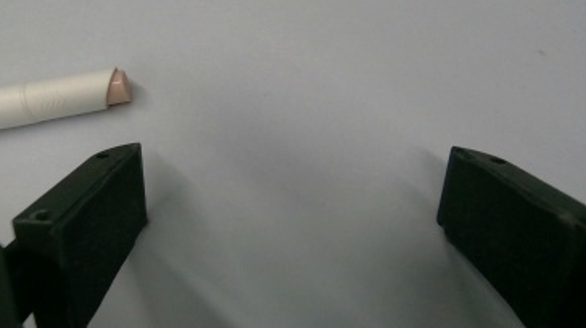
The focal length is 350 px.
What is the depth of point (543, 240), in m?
0.060
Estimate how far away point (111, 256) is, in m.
0.070
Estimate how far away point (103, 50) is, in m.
0.127
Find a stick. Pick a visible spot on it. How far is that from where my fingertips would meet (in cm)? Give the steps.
Where the fingertips would meet: pixel (284, 155), depth ~ 11.2 cm
Stick: pixel (13, 106), depth ~ 10.4 cm
Forward = object depth - fingertip depth = 10.4 - 11.2 = -0.8 cm
Right of the fingertips ~ -8.2 cm
Down from the fingertips ~ -1.5 cm
Distance = sqrt(forward**2 + right**2 + down**2) = sqrt((-0.8)**2 + (-8.2)**2 + (-1.5)**2) = 8.4 cm
